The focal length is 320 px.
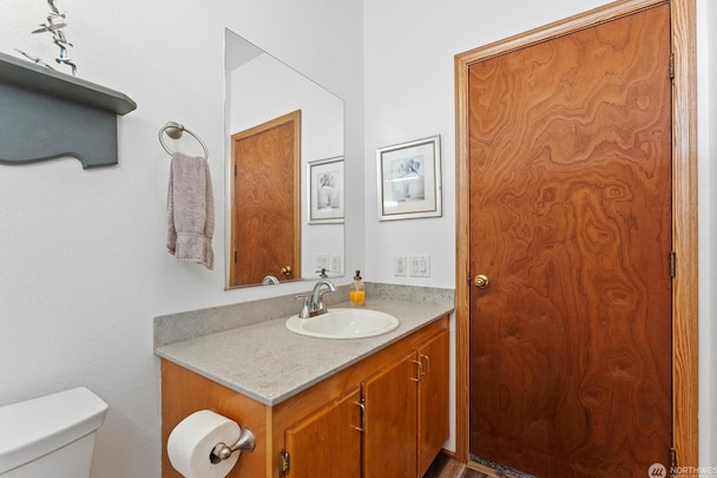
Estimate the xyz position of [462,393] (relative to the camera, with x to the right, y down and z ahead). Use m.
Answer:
(0.55, 0.81, 1.64)

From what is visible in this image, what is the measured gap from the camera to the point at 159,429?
1.05 meters

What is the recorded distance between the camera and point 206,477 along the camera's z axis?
0.76 meters

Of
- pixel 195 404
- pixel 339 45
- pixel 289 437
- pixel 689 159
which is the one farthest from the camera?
pixel 339 45

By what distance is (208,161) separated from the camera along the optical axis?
1.21 meters

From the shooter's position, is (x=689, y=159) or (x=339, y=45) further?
(x=339, y=45)

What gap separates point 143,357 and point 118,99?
78 cm

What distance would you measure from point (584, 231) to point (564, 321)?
0.41m

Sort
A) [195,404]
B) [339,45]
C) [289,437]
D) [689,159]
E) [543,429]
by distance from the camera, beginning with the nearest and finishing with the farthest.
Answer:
1. [289,437]
2. [195,404]
3. [689,159]
4. [543,429]
5. [339,45]

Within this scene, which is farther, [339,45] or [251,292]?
[339,45]

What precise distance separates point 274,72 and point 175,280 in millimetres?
1017

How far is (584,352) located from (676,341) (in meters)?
0.30

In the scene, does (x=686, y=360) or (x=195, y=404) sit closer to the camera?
(x=195, y=404)

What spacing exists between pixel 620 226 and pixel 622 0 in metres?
0.92

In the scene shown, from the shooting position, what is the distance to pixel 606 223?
1326mm

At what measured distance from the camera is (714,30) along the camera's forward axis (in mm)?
1113

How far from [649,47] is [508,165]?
65cm

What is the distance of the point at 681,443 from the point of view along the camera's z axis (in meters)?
1.19

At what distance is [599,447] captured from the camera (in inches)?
53.1

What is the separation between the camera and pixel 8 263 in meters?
0.78

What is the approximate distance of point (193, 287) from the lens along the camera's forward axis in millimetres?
1152

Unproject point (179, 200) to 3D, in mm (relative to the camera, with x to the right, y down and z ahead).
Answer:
(-575, -125, 1016)

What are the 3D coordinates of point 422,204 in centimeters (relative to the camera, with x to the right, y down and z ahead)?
(36, -19, 176)
